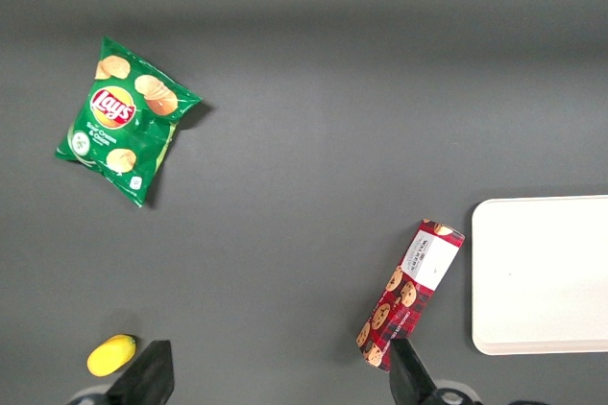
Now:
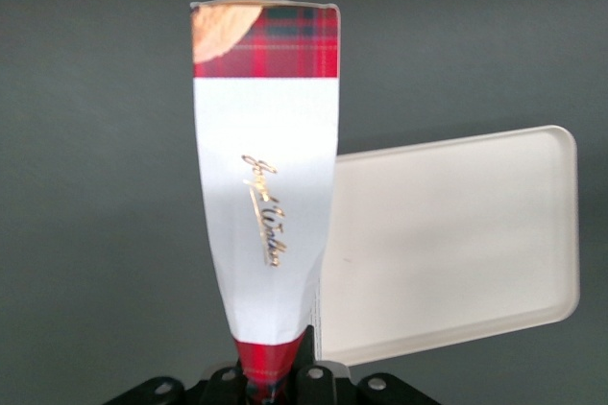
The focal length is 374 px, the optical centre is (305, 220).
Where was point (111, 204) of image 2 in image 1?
[352, 205]
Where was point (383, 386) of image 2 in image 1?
on the gripper
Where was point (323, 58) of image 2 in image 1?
moved
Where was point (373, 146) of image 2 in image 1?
[533, 190]
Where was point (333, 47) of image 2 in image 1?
moved
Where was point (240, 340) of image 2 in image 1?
moved
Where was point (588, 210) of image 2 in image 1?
out of view
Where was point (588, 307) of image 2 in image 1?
out of view
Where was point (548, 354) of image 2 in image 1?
out of view
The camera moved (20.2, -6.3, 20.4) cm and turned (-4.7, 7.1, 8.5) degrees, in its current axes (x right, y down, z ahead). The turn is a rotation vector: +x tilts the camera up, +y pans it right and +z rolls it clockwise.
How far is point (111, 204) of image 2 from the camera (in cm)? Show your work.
Same point in image 1: (352, 205)
Lens distortion: small
Without the rotation = (352, 205) rotated by (4.7, -7.1, -8.5) degrees = (301, 171)
Parallax in x = 301 - 111 = 190 px
Pixels from centre = 301 - 305 = -4 px
Depth = (focal length * move right - pixels from centre * move ahead) / parallax = (374 * 20.2 - (-4) * 20.4) / 190 = (7554.8 - (-81.6)) / 190 = 7636.4 / 190 = 40.2 cm
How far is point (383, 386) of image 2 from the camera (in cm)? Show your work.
Same point in image 1: it moves with the camera, so can't triangulate
Depth ≈ 10.6 cm
